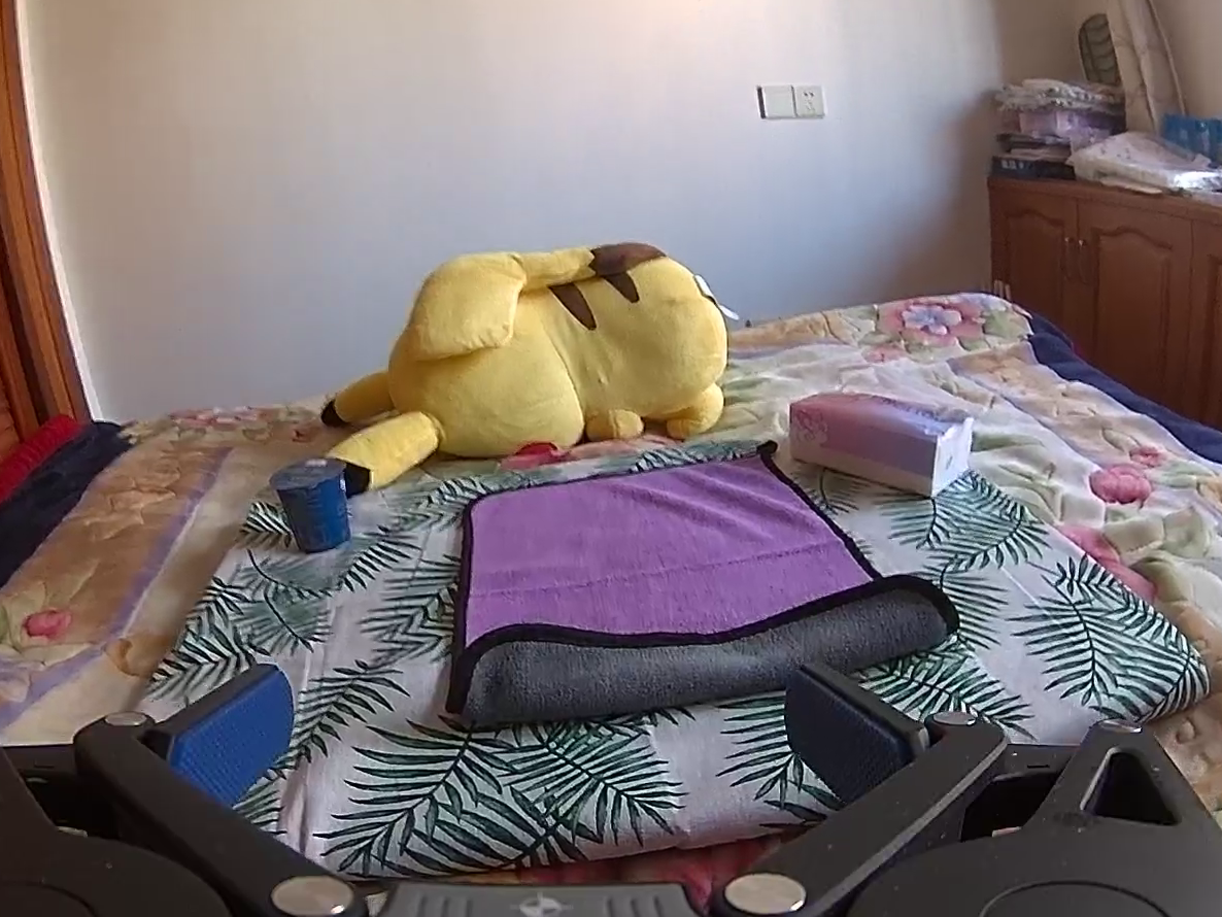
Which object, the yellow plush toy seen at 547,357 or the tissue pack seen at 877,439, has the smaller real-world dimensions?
the tissue pack
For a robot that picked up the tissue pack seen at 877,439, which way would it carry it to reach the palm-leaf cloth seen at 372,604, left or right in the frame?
left
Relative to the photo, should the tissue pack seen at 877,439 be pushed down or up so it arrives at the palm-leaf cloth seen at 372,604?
down
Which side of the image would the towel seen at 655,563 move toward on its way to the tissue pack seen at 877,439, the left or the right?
right
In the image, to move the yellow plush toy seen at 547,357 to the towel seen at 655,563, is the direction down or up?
down
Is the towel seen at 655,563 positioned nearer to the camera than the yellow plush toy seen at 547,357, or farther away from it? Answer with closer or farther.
closer
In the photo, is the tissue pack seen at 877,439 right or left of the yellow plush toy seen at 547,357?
right
